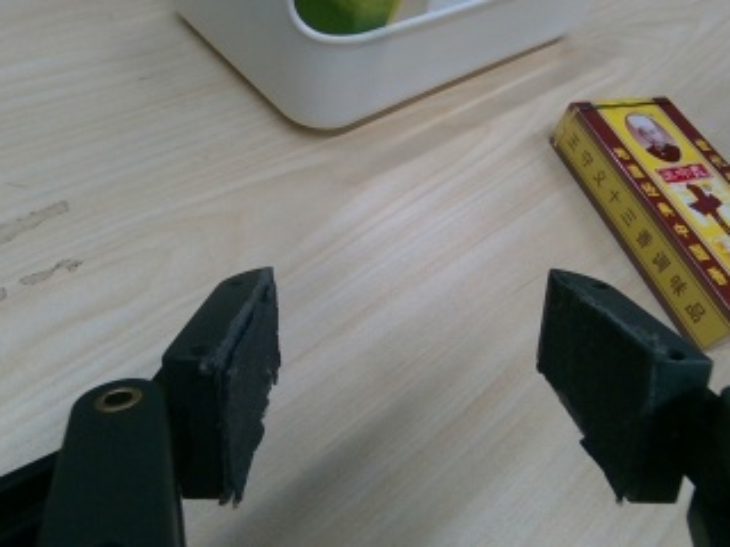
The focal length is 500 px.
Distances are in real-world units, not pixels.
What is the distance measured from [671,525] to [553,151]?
166 mm

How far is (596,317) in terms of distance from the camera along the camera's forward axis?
0.083 metres

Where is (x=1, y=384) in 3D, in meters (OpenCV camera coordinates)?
(-0.106, 0.032, 0.143)

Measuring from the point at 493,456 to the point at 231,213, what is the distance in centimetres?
12.7

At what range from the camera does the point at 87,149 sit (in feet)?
0.645

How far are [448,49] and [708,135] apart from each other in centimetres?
16.6

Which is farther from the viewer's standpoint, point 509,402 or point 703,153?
point 703,153

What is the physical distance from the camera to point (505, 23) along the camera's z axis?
23.7 centimetres

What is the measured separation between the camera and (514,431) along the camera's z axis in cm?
15.9

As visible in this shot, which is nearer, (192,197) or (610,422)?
(610,422)

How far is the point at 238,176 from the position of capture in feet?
0.660

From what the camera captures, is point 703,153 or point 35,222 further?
point 703,153

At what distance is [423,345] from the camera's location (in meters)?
0.172

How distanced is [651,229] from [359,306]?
0.401ft

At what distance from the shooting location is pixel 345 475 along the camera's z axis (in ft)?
0.472

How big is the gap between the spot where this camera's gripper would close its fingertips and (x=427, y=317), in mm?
68

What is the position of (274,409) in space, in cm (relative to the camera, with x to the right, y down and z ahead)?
(-2.8, 4.2, 15.1)

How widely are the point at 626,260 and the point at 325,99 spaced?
14.3 cm

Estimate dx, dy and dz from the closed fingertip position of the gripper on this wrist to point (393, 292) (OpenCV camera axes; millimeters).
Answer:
(0, 1, 69)

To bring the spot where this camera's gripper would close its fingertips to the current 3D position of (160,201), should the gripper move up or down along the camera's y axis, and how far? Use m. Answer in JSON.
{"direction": "up", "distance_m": 0.034}

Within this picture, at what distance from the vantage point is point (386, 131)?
23.1 centimetres

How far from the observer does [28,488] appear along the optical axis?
61 mm

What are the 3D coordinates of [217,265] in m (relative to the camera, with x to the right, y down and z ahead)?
(-0.053, -0.003, 0.176)

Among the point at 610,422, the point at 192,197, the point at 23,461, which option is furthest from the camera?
the point at 192,197

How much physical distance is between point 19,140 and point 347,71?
0.132 metres

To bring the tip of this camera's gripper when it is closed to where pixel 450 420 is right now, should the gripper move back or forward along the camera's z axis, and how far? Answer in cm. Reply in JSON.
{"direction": "forward", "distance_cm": 4.6}

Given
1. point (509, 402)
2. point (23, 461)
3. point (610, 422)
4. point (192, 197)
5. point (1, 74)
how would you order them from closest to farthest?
1. point (610, 422)
2. point (23, 461)
3. point (509, 402)
4. point (192, 197)
5. point (1, 74)
